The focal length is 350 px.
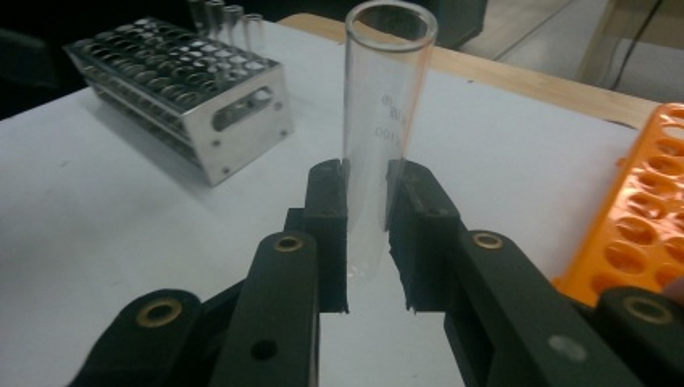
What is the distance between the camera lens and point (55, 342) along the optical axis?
0.720 ft

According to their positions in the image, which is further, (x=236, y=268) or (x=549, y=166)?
(x=549, y=166)

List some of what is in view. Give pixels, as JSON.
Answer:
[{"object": "clear glass test tube", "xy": [379, 121]}]

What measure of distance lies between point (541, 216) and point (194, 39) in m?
0.363

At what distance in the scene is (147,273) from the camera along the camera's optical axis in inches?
9.89

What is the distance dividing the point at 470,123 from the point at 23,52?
33.9 centimetres

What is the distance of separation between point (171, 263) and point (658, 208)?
31.5cm

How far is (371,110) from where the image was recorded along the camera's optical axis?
0.071m

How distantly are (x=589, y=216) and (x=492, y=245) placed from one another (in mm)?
240

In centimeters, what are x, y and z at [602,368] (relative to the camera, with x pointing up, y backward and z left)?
(-2.2, -4.4, -3.3)

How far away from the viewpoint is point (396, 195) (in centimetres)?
9.1

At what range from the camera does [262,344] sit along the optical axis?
50mm

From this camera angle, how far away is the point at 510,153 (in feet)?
1.028

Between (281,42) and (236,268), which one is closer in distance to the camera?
(236,268)

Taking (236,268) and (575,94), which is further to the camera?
(575,94)

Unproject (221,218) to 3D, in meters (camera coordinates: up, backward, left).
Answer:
(-0.020, -0.283, 0.096)

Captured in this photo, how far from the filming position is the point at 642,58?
1.731 meters

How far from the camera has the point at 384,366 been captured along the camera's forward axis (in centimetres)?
19.7
